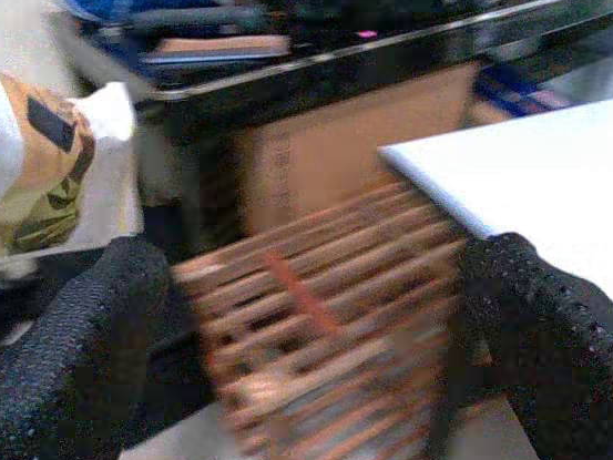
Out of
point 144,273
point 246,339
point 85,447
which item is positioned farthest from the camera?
point 246,339

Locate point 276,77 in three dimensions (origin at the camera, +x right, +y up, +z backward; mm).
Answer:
(-37, 185, -531)

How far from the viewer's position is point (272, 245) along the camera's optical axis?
1.942 feet

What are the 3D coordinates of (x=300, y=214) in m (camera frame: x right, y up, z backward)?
(-0.010, 0.025, -0.688)

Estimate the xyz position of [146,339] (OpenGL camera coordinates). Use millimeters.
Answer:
(-32, -22, -87)

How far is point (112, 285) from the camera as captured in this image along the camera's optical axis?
2.94 inches

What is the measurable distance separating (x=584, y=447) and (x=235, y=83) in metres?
0.498

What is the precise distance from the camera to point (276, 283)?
1.784 feet

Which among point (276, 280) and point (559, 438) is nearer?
point (559, 438)

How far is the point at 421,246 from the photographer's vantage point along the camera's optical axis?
1.906 feet

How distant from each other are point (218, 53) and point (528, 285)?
51.9 centimetres

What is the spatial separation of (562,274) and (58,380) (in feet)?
0.266

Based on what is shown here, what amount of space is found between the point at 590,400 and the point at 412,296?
1.478 ft

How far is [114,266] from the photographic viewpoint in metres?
0.081

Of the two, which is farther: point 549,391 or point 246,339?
point 246,339

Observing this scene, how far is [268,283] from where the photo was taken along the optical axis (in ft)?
1.795

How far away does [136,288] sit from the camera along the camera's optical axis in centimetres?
8.0

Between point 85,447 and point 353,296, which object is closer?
point 85,447

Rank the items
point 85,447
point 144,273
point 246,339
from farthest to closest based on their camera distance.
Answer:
point 246,339 → point 144,273 → point 85,447

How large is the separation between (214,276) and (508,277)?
501mm

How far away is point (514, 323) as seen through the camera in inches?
3.32

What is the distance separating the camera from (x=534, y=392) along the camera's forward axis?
3.14 inches

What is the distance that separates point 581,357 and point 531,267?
0.064 feet
